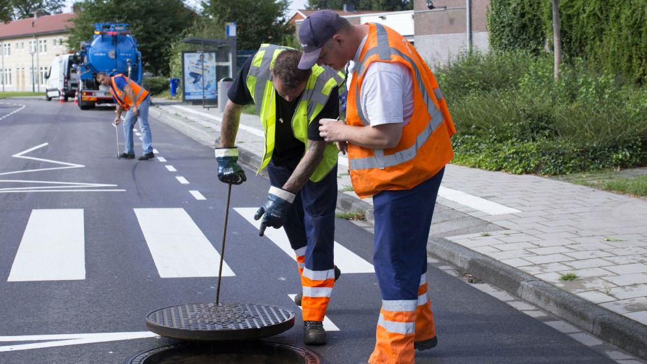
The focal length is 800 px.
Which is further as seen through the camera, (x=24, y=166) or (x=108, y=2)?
(x=108, y=2)

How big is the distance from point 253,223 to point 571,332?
4.36 metres

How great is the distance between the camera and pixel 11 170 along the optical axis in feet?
43.2

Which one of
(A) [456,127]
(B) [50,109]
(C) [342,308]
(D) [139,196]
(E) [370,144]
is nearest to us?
(E) [370,144]

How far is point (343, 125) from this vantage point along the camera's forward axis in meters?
3.91

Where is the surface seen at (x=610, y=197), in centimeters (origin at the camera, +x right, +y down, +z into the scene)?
(323, 18, 899)

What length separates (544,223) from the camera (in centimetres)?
761

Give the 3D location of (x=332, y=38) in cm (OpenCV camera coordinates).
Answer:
(4, -69, 384)

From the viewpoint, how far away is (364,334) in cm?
477

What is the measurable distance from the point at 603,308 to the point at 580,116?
7.56m

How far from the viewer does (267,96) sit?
4.75 metres

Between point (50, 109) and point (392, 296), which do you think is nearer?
point (392, 296)

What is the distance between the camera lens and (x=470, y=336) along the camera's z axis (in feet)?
15.6

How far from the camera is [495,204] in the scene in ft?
28.7

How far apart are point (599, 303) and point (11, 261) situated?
454 cm

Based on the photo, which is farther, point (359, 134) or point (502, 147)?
point (502, 147)

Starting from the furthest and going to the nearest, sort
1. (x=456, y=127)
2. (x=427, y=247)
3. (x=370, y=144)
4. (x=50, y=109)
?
(x=50, y=109)
(x=456, y=127)
(x=427, y=247)
(x=370, y=144)

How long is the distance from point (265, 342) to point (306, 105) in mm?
1383

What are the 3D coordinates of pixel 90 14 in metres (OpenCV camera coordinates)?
(-15.30, -10.97, 52.82)

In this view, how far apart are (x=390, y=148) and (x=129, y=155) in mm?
11898

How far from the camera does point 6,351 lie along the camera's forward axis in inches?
171

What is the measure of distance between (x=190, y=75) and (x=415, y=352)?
98.9 feet

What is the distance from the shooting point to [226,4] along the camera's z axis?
48.1 m
